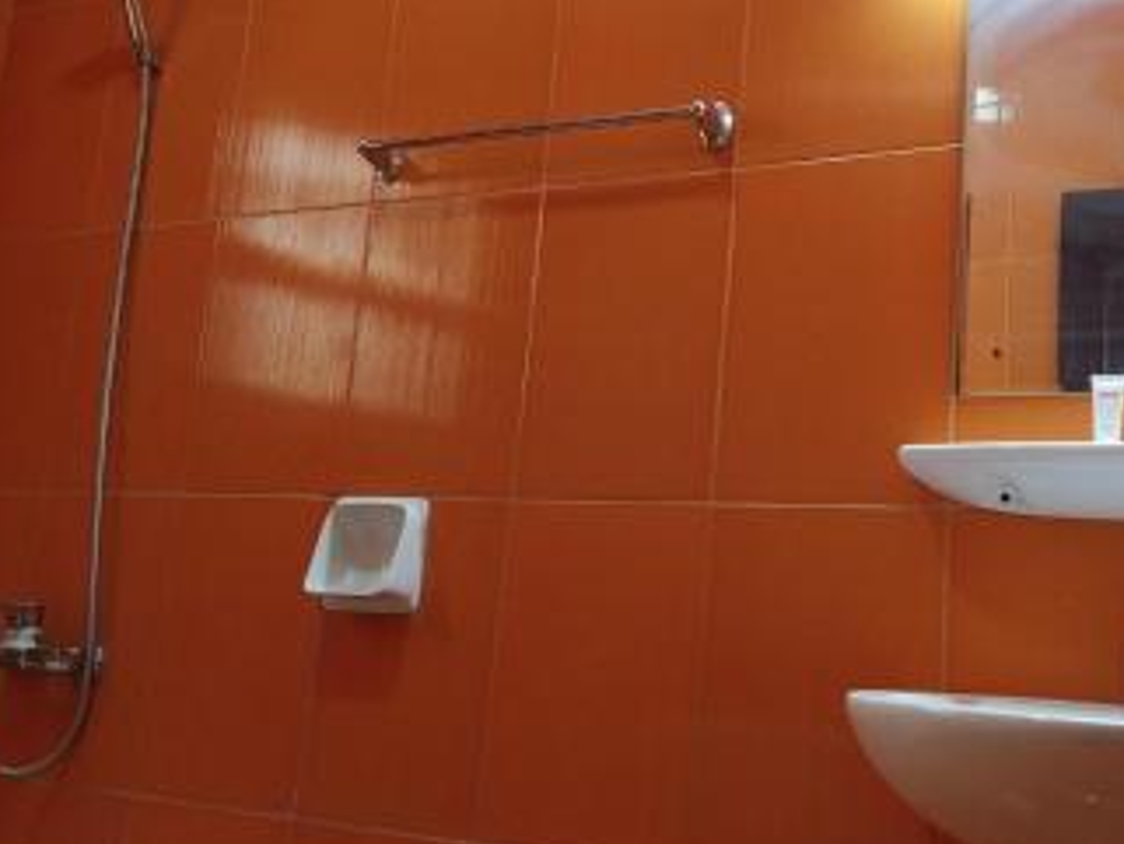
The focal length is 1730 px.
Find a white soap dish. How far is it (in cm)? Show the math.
Location: (369, 555)
Opposite edges: (323, 604), (421, 499)
Size in pixels = sqrt((421 - 323)**2 + (604 - 499)**2) = 144 px
Real size ~ 17.1 cm
Depth = focal length * real size / size in pixels = 1730 * 17.1 / 144 = 205.4 cm
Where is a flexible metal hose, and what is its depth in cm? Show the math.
Location: (96, 485)
Opposite edges: (33, 779), (152, 57)
Size in pixels = sqrt((152 - 33)**2 + (779 - 57)**2) = 732 px
Real size ~ 93.2 cm
Depth = focal length * real size / size in pixels = 1730 * 93.2 / 732 = 220.3 cm
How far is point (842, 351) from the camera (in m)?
1.890
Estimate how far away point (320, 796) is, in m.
2.033
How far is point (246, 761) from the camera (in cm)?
208.0
